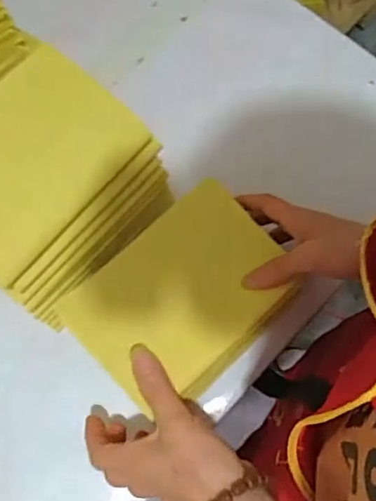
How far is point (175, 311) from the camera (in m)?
0.412
